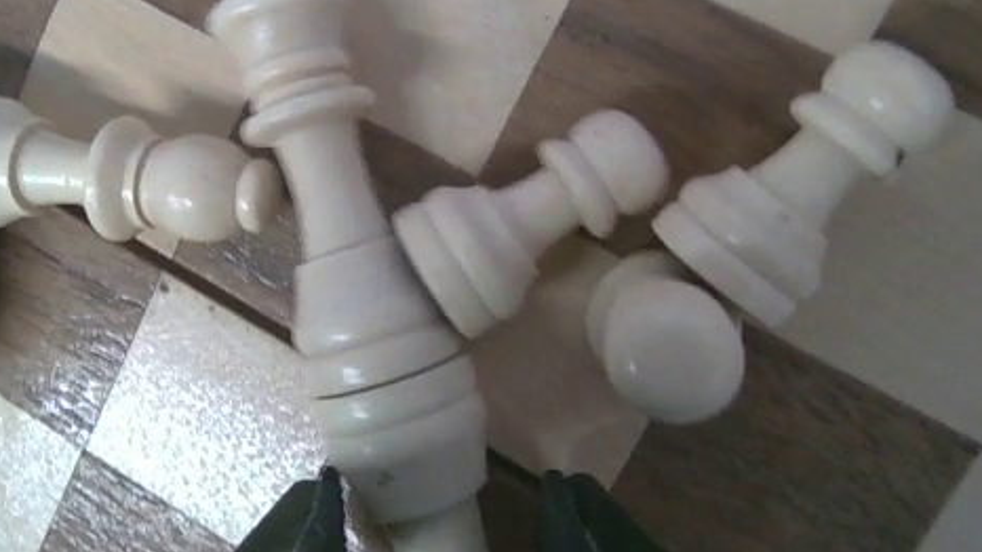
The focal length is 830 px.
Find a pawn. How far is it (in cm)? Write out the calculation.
Location: (473, 241)
Edge pixels: (424, 282), (656, 143)
Size in pixels = √((656 − 424)² + (282 − 143)²) = 270 px
Real size ≈ 2.9 cm
Depth = focal length × real size ÷ size in pixels = 830 × 2.9 ÷ 270 = 8.9 cm
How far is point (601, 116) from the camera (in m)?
0.090
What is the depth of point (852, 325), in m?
0.089
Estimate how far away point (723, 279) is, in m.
0.078
